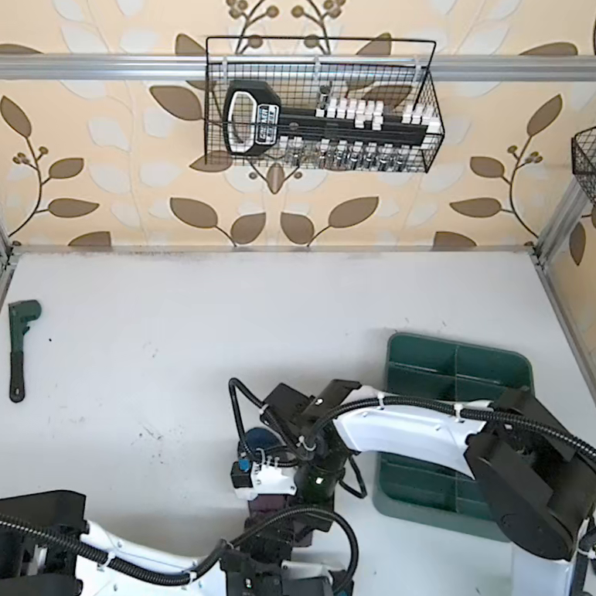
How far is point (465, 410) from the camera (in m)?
0.54
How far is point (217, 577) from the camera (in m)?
0.56
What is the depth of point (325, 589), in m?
0.60
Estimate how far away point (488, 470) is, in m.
0.48
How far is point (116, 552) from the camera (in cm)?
47.8
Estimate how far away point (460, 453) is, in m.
0.51
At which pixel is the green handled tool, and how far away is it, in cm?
(16, 352), 105.3 cm
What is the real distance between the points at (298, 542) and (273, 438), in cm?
17.5
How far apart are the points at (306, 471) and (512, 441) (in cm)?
29.7
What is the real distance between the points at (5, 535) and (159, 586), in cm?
13.5
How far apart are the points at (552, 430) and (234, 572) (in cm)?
33.4
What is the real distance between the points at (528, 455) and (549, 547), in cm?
9.3
